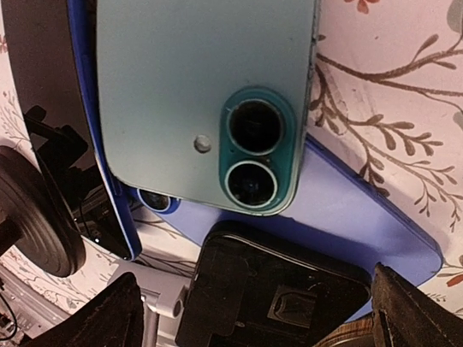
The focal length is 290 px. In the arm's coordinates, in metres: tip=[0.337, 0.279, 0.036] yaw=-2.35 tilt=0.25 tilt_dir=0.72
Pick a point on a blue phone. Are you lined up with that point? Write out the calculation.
Blue phone: at (52, 65)
Spot straight below the gripper: (266, 258)
Offset right in the image: about -0.080 m
Offset up in the image: about 0.077 m
Image right, in the arm's axes = (cos(yaw), sin(yaw)) = (cos(-2.35), sin(-2.35)) = (-0.703, -0.711)
Image up, in the arm's axes = (-sin(yaw), cos(yaw)) = (0.711, -0.703)
Move = offset right * image right + offset up * image up = -0.080 * (-0.703, -0.711) + 0.077 * (0.711, -0.703) = (0.111, 0.003) m
Goal = tip + move = (0.337, 0.279) + (0.111, 0.003) = (0.448, 0.282) m
Distance to move = sqrt(0.111^2 + 0.003^2) = 0.111 m
Lined up (within 0.02 m)? 0.111 >= 0.02, so no
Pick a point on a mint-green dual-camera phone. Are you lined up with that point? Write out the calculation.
Mint-green dual-camera phone: at (206, 18)
Spot straight below the gripper: (266, 258)
Offset right in the image: about -0.015 m
Offset up in the image: about 0.086 m
Image right, in the arm's axes = (cos(yaw), sin(yaw)) = (cos(-2.35), sin(-2.35)) = (-0.703, -0.711)
Image up, in the arm's axes = (-sin(yaw), cos(yaw)) = (0.711, -0.703)
Move = offset right * image right + offset up * image up = -0.015 * (-0.703, -0.711) + 0.086 * (0.711, -0.703) = (0.072, -0.050) m
Goal = tip + move = (0.337, 0.279) + (0.072, -0.050) = (0.409, 0.229) m
Distance to move = sqrt(0.072^2 + (-0.050)^2) = 0.088 m
Lined up (within 0.02 m)? 0.088 >= 0.02, so no
